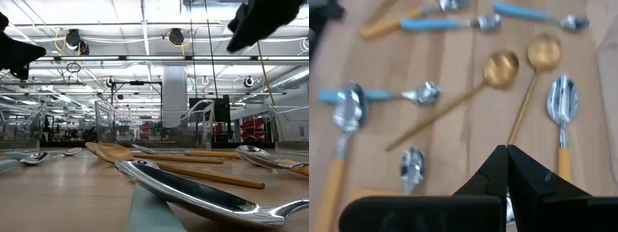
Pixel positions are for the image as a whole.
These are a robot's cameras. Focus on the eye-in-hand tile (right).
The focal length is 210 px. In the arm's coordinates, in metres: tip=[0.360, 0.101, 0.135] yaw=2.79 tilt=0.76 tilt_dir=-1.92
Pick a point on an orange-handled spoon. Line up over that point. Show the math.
Orange-handled spoon: at (563, 102)
Going straight down, the gripper lands at: (496, 179)
Offset right in the image: about 0.086 m
Offset up in the image: about 0.092 m
Image right, in the arm's axes = (cos(yaw), sin(yaw)) = (cos(2.79), sin(2.79)) = (-0.939, 0.344)
Image up, in the arm's axes = (-sin(yaw), cos(yaw)) = (-0.344, -0.939)
Move = offset right * image right + offset up * image up = 0.086 * (-0.939, 0.344) + 0.092 * (-0.344, -0.939) = (-0.112, -0.057) m
Goal = tip + move = (0.360, 0.101) + (-0.112, -0.057) = (0.248, 0.044) m
Length of the move = sqrt((-0.112)^2 + (-0.057)^2) = 0.126 m
Lined up already (within 0.02 m)? 0.126 >= 0.02, so no
